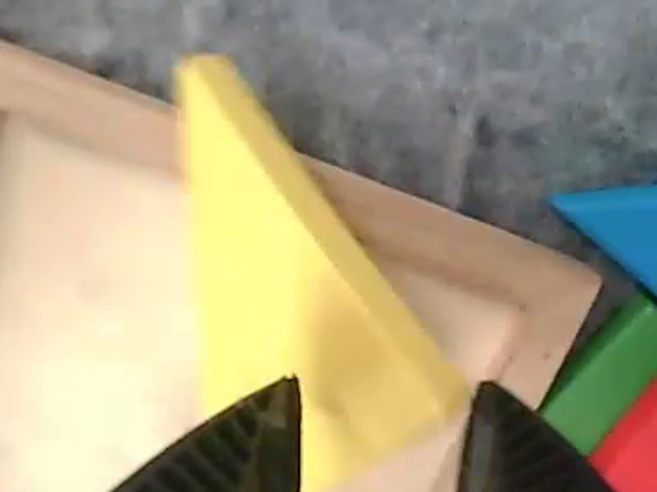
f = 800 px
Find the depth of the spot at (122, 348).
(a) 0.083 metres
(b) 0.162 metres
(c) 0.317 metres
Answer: b
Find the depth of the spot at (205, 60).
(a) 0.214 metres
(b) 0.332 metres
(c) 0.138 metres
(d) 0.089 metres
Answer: c
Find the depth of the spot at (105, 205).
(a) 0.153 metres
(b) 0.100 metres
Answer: a
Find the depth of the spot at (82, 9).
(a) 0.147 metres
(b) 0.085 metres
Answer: a
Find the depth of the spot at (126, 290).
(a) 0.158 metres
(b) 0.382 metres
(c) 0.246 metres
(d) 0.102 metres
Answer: a
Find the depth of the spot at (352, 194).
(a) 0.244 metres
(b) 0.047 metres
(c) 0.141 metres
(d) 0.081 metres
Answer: c
